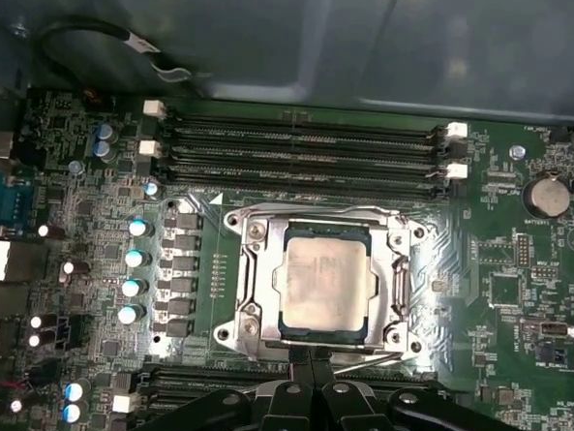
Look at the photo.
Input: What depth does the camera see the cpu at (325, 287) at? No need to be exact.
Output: 18 centimeters from the camera.
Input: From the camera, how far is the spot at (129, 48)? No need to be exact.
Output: 16 centimeters.
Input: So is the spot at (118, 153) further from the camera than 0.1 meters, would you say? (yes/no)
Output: Yes
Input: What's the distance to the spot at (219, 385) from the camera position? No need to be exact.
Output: It's about 18 centimeters away.
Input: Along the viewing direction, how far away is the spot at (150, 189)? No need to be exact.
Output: Approximately 18 centimeters.
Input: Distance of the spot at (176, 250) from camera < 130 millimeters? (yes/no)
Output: No
